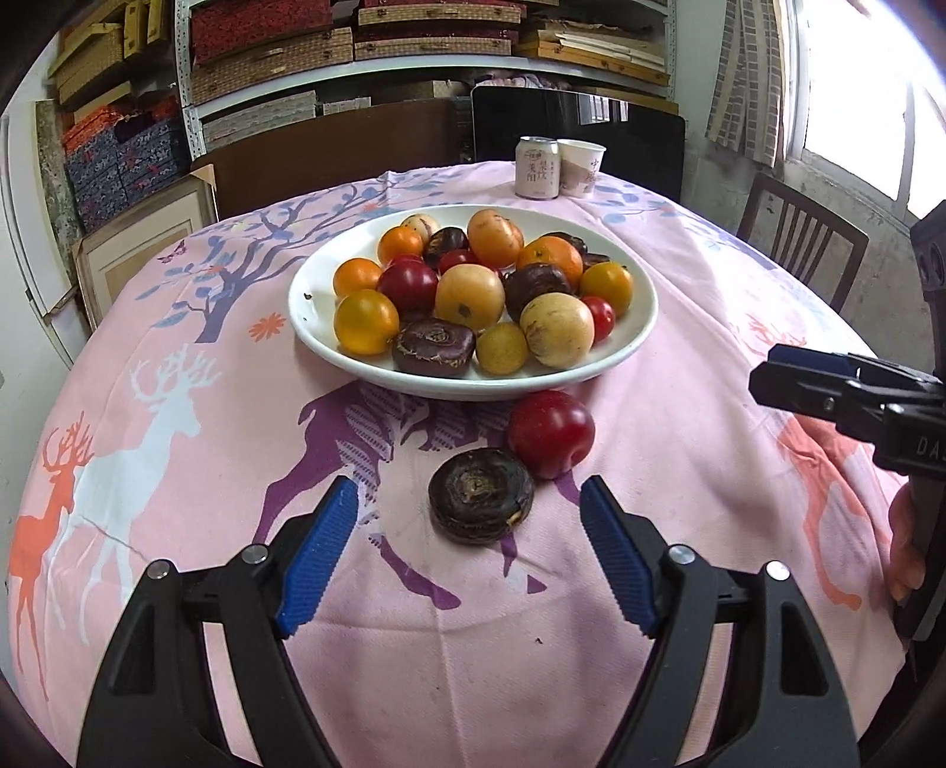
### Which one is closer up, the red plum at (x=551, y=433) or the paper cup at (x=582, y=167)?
red plum

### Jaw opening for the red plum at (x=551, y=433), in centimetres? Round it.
4

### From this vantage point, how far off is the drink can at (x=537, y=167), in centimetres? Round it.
43

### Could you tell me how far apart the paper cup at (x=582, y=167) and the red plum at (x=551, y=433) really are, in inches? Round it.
18

